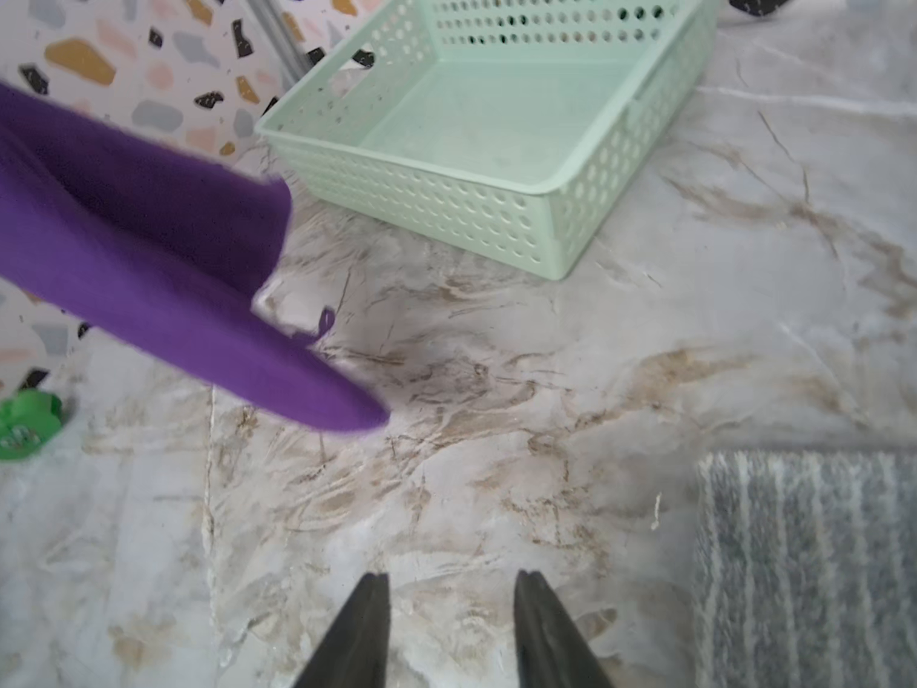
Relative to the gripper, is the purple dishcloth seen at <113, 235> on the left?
yes
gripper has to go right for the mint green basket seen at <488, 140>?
yes
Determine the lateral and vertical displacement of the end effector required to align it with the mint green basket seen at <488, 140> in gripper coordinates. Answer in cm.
Move 3.0 cm right and 9.0 cm up.
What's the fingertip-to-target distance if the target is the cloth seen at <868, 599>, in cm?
roughly 16.1 cm
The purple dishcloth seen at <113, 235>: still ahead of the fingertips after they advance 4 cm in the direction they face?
yes
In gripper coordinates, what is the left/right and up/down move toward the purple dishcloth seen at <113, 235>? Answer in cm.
You'd move 11.7 cm left and 6.2 cm up.
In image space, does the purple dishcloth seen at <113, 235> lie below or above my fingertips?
The purple dishcloth seen at <113, 235> appears above the fingertips in the picture.
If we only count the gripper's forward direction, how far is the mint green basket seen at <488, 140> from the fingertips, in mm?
372 mm from the fingertips.
